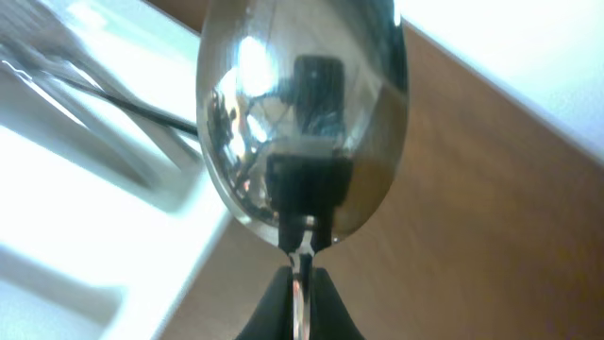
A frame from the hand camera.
The z-distance from the camera to the surface at column 495, row 201 is 31.4 centimeters.
The depth at the surface at column 397, row 195 is 28.6 centimeters.
From the surface at column 495, row 201 to the surface at column 110, row 55 it is 38.1 centimeters.
